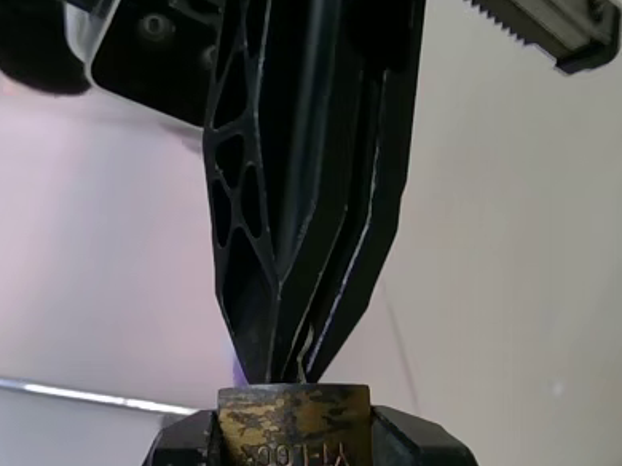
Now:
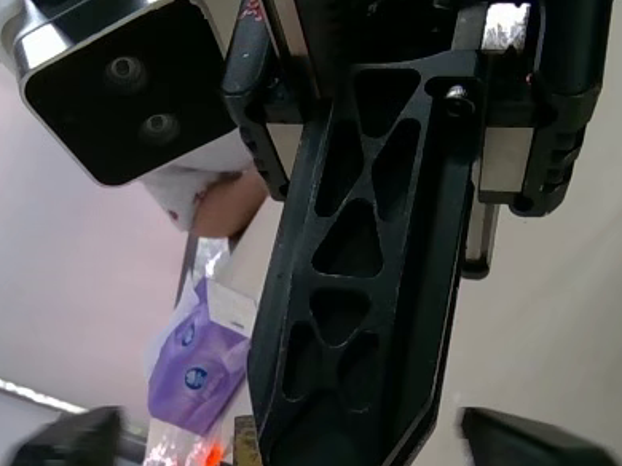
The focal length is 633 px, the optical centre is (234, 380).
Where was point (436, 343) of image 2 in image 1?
moved
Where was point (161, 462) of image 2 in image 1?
hidden
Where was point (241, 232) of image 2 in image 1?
hidden
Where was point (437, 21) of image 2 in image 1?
moved
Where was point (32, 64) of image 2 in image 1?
moved
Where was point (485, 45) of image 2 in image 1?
out of view
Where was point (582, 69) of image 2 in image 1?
moved
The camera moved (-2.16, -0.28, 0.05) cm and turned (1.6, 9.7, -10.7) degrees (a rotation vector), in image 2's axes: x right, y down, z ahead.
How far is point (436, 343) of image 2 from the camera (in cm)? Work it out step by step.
Match in image 1: it moved, so can't triangulate
Depth ≈ 9.0 cm
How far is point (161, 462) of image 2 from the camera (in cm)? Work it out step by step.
Match in image 1: hidden, so can't triangulate
Depth ≈ 70.3 cm
